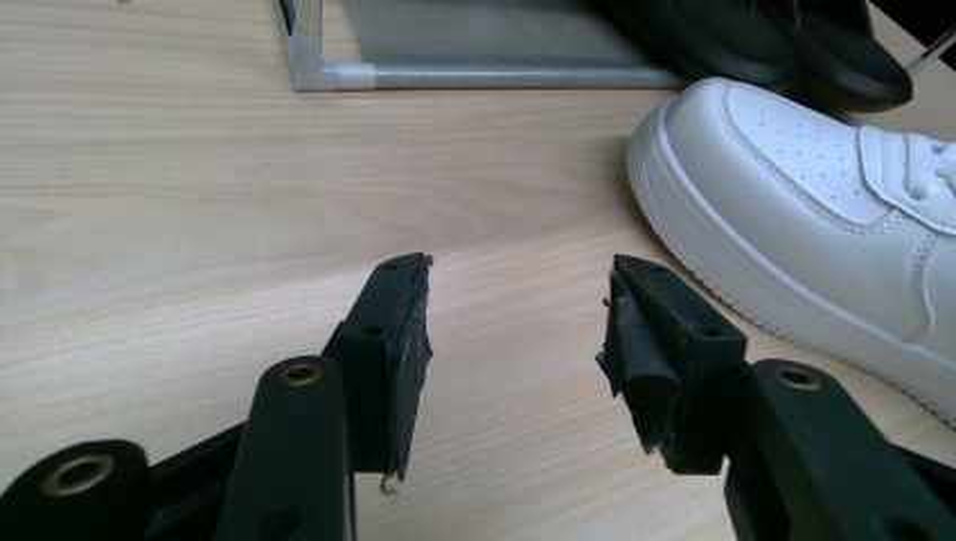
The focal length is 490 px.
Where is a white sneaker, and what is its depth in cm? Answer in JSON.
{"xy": [799, 204], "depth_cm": 18.6}
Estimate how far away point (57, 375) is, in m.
0.13
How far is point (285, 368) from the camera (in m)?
0.07
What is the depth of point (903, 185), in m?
0.18
